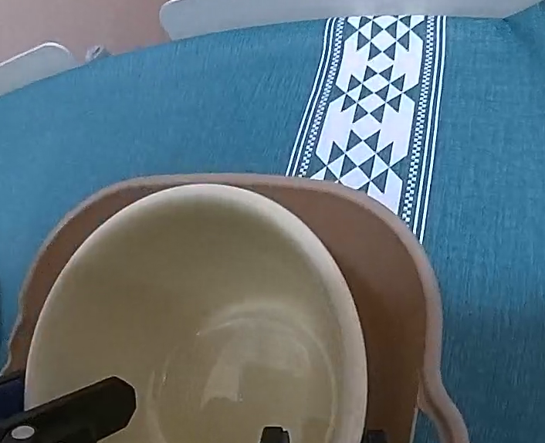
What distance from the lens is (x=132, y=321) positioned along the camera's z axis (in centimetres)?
13.5

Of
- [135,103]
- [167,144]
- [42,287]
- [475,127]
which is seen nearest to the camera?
[42,287]

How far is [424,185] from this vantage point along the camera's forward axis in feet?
0.576

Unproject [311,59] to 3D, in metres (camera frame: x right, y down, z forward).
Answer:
(0.018, -0.085, 0.238)

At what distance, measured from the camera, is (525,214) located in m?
0.154

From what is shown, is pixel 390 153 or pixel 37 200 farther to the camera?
pixel 37 200

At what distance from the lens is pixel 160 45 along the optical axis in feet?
1.005

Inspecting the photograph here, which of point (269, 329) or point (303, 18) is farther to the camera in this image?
point (303, 18)

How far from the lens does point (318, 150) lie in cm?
20.4

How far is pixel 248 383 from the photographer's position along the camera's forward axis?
135 millimetres

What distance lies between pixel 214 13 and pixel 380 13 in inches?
4.06

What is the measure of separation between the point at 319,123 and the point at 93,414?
15.3cm

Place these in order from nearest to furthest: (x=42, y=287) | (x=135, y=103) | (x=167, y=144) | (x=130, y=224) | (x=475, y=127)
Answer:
(x=130, y=224)
(x=42, y=287)
(x=475, y=127)
(x=167, y=144)
(x=135, y=103)

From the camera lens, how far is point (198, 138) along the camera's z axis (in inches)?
9.41

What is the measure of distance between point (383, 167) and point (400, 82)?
50 mm

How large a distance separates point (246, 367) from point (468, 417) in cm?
7.1

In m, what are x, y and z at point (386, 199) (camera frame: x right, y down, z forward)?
(0.043, -0.009, 0.179)

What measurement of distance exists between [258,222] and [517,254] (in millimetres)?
96

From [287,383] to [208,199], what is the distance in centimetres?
5.7

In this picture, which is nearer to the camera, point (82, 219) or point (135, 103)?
point (82, 219)

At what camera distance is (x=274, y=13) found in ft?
0.860

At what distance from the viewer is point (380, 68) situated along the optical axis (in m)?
0.217

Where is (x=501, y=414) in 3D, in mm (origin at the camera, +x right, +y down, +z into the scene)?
(70, 57, 124)
